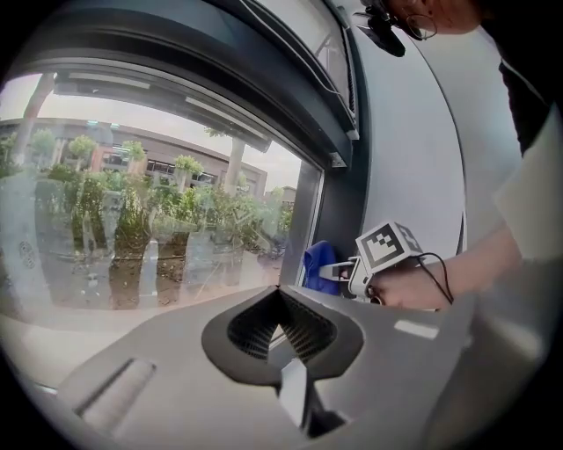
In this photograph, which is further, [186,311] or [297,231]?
[297,231]

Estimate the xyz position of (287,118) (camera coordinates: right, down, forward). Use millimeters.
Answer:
(12, -162, 173)

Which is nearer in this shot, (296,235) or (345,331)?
(345,331)

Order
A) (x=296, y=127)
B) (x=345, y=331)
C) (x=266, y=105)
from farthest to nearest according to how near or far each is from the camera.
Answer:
(x=296, y=127) > (x=266, y=105) > (x=345, y=331)

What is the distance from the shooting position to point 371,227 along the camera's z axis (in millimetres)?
301

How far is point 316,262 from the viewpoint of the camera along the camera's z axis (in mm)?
289

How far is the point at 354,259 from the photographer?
0.668ft

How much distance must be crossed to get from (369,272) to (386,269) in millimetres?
25

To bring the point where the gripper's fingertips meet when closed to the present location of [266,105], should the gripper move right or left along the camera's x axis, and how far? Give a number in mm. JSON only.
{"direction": "left", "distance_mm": 25}

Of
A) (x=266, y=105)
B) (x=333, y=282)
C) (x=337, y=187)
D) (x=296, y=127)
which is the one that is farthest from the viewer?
(x=337, y=187)

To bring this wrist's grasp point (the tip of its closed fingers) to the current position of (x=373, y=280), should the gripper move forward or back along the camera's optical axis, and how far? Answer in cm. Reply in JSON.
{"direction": "forward", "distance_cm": 5.1}

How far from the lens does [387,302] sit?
15.0 centimetres

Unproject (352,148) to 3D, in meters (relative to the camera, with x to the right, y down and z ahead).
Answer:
(0.191, -0.196, 0.298)

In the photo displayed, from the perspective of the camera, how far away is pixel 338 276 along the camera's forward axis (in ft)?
0.745

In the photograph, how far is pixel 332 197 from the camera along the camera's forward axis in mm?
340

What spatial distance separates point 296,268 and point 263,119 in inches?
14.82

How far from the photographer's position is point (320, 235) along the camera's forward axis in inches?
14.07

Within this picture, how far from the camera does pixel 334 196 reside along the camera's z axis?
1.102ft

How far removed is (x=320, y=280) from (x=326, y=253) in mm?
64

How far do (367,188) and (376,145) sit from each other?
5.63 inches

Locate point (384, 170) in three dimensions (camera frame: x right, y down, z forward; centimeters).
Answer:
(27.4, -13.9, 28.0)

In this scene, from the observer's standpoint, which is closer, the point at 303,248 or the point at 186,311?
the point at 186,311

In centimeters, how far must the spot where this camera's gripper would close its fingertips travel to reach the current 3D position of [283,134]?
24.0

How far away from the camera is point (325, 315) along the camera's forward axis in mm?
62

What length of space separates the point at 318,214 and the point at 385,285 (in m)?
0.244

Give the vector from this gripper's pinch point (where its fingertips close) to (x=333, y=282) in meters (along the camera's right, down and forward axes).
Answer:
(0.109, 0.075, 0.151)

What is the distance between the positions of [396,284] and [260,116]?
12.51 inches
